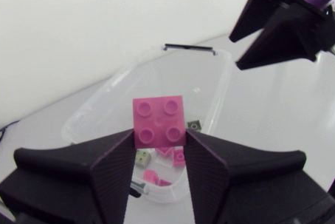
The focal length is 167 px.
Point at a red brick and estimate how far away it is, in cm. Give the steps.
Location: (160, 121)
Opposite edges: (157, 97), (160, 148)
Size in pixels = sqrt((160 - 157)^2 + (148 - 97)^2) = 51 px
Physical size ≈ 3.2 cm
Distance = focal length * physical size / size in pixels = 167 * 3.2 / 51 = 10.5 cm
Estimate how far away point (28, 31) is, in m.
0.408
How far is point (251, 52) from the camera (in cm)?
13.7
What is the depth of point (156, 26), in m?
0.634
